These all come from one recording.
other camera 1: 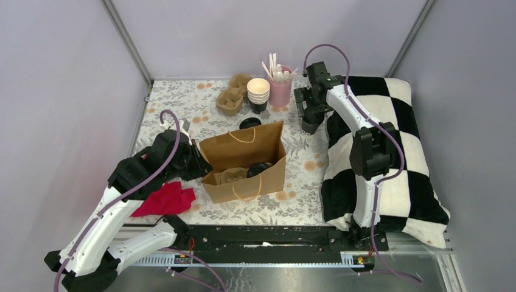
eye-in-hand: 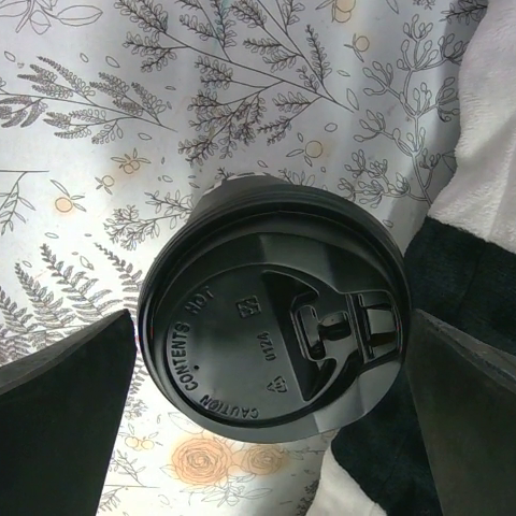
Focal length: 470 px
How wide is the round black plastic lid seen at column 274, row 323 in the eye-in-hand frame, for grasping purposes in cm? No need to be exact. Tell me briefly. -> Somewhere near 8 cm.
